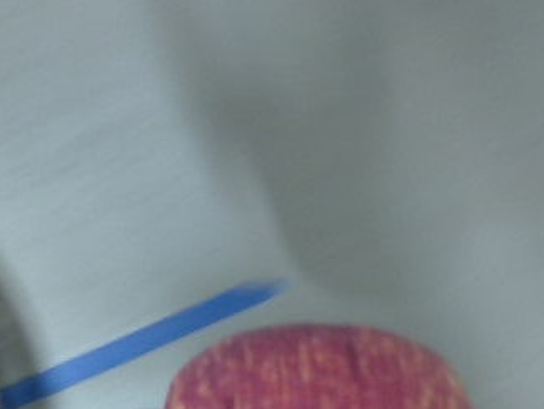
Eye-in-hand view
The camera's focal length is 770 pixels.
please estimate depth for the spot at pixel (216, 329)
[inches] 11.4 inches
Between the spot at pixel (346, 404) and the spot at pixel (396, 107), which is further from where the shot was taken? The spot at pixel (396, 107)
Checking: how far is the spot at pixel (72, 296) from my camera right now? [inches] 11.2 inches
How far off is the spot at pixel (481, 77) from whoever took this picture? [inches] 11.1 inches
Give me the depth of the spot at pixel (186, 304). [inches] 11.3 inches
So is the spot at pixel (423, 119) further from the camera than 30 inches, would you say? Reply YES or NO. NO
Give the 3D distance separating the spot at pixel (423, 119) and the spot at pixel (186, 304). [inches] 4.4 inches
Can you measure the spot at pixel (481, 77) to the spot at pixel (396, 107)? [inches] 1.3 inches
